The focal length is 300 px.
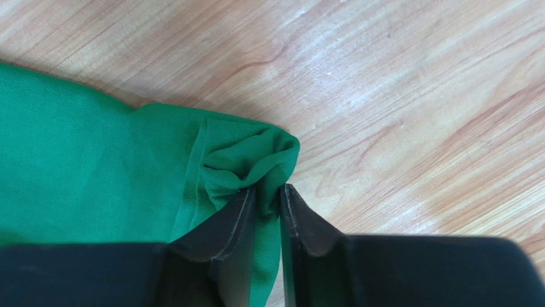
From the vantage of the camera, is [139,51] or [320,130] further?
[320,130]

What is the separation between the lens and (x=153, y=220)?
0.160 meters

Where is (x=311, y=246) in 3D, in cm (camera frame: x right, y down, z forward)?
(0.9, 2.2, 7.3)

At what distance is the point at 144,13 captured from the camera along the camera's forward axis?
0.125m

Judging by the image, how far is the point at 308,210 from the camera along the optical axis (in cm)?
10.5

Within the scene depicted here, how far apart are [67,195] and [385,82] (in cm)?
16.8

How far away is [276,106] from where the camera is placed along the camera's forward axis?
144 millimetres

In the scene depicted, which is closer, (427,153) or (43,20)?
(43,20)

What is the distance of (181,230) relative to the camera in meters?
0.164

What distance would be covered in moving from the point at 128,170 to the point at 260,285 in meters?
0.098

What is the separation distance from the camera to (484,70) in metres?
0.146

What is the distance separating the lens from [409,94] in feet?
0.483

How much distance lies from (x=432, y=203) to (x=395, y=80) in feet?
0.250

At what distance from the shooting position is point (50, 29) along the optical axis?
0.125 m

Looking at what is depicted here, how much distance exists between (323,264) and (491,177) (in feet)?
0.546

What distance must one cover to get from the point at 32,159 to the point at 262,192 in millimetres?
112

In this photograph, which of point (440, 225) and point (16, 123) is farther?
point (440, 225)

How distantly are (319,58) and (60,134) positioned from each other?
125 millimetres

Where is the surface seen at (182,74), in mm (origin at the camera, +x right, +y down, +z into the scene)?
(-41, -36, 136)

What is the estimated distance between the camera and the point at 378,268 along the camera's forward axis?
3.3 cm

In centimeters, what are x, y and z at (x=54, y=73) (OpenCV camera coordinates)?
(-9.7, -3.6, 13.1)
